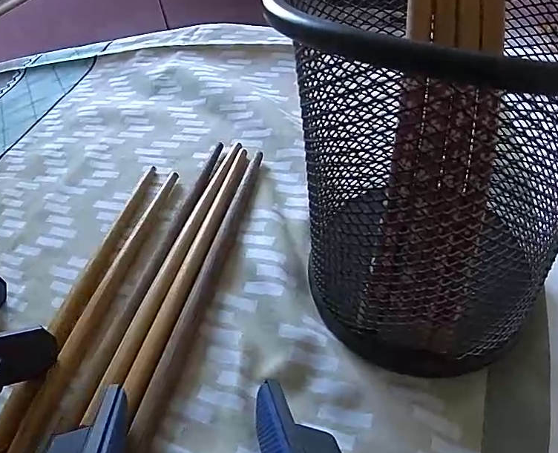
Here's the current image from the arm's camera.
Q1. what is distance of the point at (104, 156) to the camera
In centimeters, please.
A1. 23.0

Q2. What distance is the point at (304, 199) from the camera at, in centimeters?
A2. 18.6

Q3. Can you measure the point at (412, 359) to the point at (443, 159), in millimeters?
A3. 67

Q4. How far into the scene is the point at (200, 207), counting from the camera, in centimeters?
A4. 18.5

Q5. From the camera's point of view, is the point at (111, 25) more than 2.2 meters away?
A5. no

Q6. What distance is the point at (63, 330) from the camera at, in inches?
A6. 5.7

